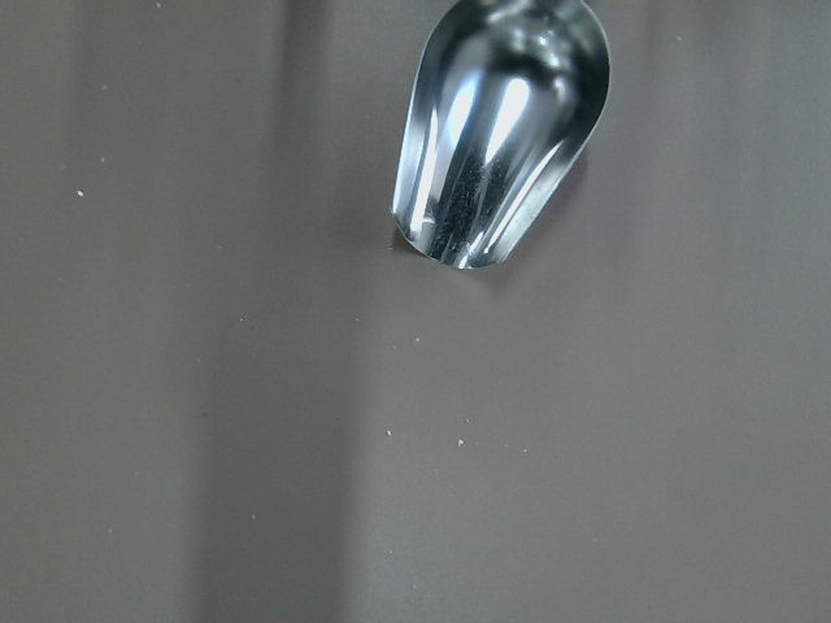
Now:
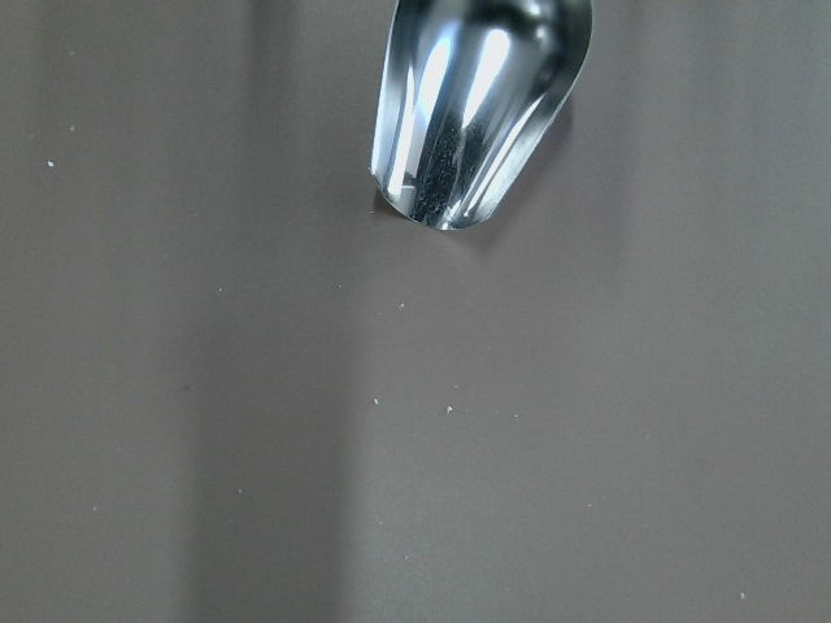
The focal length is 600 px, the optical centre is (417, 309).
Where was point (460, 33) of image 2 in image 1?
[482, 81]
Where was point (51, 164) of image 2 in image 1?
[80, 193]
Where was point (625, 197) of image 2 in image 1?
[636, 241]
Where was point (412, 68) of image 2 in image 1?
[436, 110]
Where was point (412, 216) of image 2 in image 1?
[429, 253]
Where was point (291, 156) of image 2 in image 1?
[314, 192]
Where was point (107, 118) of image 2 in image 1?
[136, 150]
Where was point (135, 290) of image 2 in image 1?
[158, 317]
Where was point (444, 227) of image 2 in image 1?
[461, 266]
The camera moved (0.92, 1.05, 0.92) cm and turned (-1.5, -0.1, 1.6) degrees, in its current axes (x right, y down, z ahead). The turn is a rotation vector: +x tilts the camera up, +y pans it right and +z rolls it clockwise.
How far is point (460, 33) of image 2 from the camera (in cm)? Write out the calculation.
Same point in image 1: (482, 81)
Lens distortion: small
With the camera's turn undone = (482, 81) rotated by (1.5, 0.1, -1.6) degrees = (477, 61)
Disparity in y = 61 − 33 = 28 px
Pixels from centre = 61 − 309 = -248 px
Depth = (focal length × move down − pixels from centre × move ahead) / disparity = (600 × 1.05 − (-248) × 0.92) / 28 = (630 − (-228.16)) / 28 = 858.16 / 28 = 30.6 cm
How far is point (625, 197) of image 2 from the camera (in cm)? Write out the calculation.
Same point in image 1: (636, 241)
Lens distortion: small
With the camera's turn undone = (636, 241) rotated by (1.5, 0.1, -1.6) degrees = (636, 219)
Disparity in y = 219 − 197 = 22 px
Pixels from centre = 219 − 309 = -90 px
Depth = (focal length × move down − pixels from centre × move ahead) / disparity = (600 × 1.05 − (-90) × 0.92) / 22 = (630 − (-82.8)) / 22 = 712.8 / 22 = 32.4 cm
